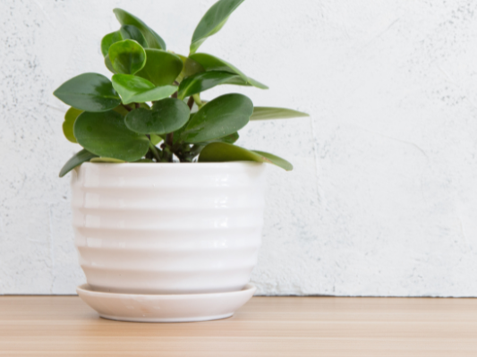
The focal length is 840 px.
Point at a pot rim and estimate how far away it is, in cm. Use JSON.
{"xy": [174, 165], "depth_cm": 62.7}
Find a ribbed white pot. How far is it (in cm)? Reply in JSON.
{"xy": [168, 225], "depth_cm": 62.5}
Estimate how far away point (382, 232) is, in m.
0.835
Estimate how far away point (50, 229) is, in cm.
82.3
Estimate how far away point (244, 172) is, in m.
0.650
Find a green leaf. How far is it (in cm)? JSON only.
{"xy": [239, 155], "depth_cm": 65.2}
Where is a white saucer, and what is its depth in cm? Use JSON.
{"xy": [166, 305], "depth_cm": 62.4}
